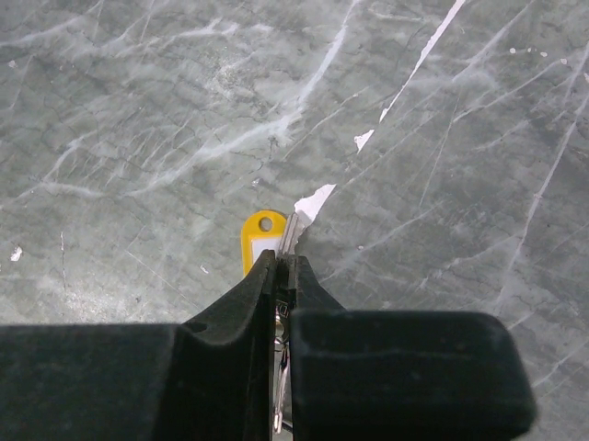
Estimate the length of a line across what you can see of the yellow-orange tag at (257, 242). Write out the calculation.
Real size ≈ 1.6 cm
Edges: (241, 236), (276, 250)
Size in the image = sqrt((276 - 241)^2 + (250 - 236)^2) = 38 px
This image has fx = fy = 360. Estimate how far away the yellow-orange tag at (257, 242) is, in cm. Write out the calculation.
Distance = focal length * real size / size in the image = 360 * 1.6 / 38 = 15.2 cm
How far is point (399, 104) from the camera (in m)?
0.157
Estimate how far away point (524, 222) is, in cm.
15.2
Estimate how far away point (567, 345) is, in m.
0.149
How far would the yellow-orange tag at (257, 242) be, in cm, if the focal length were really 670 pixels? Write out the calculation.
Distance = focal length * real size / size in the image = 670 * 1.6 / 38 = 28.2 cm
